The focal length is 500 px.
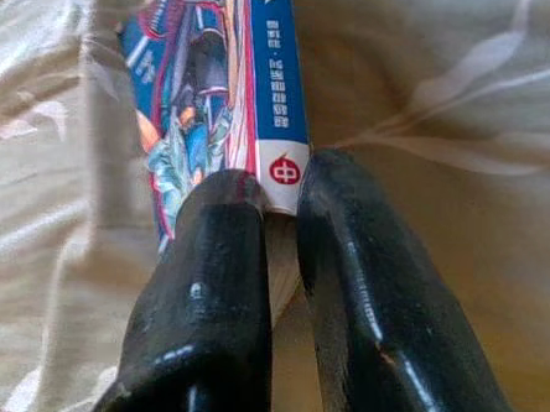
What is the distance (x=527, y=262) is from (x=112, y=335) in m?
0.184

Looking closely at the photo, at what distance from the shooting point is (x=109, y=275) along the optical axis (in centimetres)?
24.8

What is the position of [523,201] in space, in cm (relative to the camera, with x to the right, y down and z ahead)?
(8.6, -0.2, 17.2)

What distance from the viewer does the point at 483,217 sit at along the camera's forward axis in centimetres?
17.6

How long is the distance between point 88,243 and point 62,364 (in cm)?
6.0

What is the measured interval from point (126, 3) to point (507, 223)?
24.1cm

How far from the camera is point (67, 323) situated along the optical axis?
25.1cm

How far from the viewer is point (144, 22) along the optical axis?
275mm

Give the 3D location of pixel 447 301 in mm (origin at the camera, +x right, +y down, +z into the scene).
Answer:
(21, 12, 63)

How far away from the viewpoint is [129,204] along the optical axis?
25.3cm

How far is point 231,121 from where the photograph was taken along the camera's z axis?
0.509 ft

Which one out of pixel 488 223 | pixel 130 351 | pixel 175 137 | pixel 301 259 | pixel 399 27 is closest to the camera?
pixel 130 351

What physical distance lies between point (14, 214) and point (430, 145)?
234mm

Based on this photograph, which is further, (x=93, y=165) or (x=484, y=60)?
(x=93, y=165)

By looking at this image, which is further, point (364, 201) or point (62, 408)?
point (62, 408)

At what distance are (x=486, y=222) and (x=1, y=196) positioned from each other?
0.267m

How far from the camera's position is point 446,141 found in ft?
0.616

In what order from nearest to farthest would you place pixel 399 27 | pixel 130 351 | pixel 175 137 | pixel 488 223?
pixel 130 351 < pixel 488 223 < pixel 399 27 < pixel 175 137

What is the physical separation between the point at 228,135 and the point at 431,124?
8.4 centimetres

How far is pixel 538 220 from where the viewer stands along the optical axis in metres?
0.168

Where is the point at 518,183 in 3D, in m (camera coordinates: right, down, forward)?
(0.085, -0.008, 0.174)

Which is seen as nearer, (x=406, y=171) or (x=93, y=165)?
(x=406, y=171)

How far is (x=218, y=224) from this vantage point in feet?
0.229
